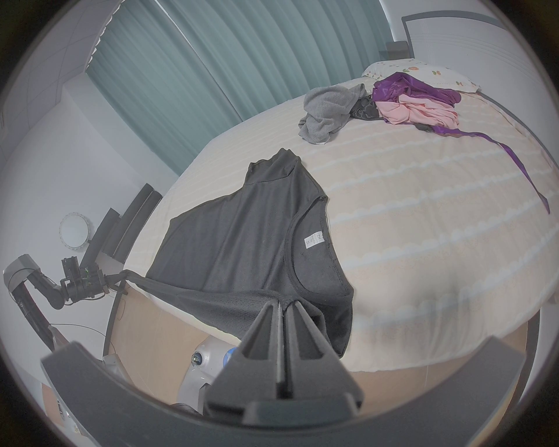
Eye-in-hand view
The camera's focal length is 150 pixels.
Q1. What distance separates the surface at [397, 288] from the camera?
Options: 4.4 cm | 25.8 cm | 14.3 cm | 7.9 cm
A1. 14.3 cm

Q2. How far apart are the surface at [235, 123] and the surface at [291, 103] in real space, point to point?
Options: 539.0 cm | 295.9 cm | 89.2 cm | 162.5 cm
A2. 89.2 cm

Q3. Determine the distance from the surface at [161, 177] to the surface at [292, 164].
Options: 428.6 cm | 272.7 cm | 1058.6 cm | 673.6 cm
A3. 272.7 cm

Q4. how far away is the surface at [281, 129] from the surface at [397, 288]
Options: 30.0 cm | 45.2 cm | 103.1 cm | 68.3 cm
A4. 68.3 cm

